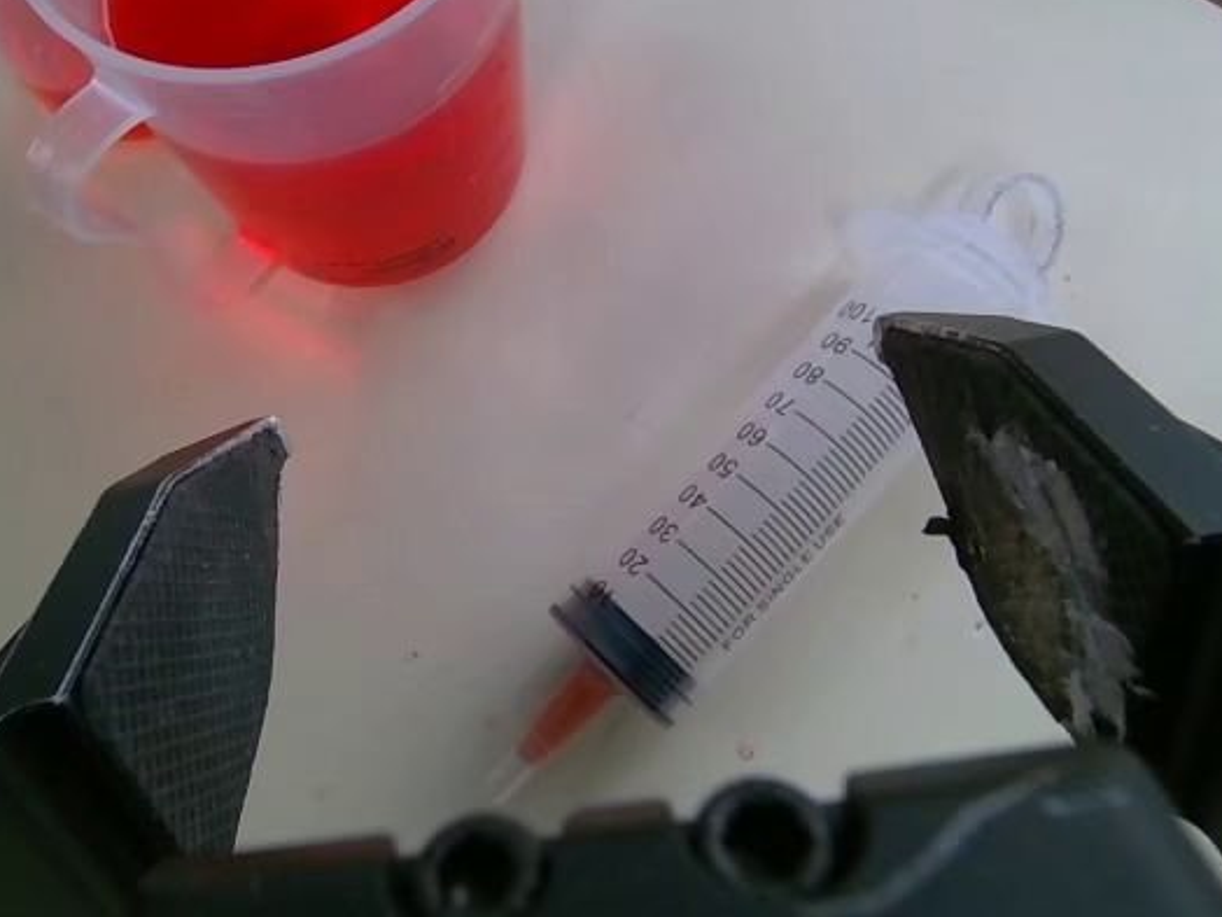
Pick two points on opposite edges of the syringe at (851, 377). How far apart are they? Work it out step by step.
Real span ≈ 17.9 cm
Opposite edges: (539, 713), (1039, 177)
Span in the image = √((1039 − 539)² + (713 − 177)²) = 733 px
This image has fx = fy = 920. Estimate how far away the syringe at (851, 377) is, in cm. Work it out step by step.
Distance from the camera = focal length × real span / span in the image = 920 × 17.9 / 733 = 22.5 cm
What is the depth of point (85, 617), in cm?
6.5
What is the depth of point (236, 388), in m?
0.22
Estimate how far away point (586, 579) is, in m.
0.21
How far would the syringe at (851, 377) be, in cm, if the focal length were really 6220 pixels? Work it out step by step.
Distance from the camera = focal length × real span / span in the image = 6220 × 17.9 / 733 = 151.9 cm
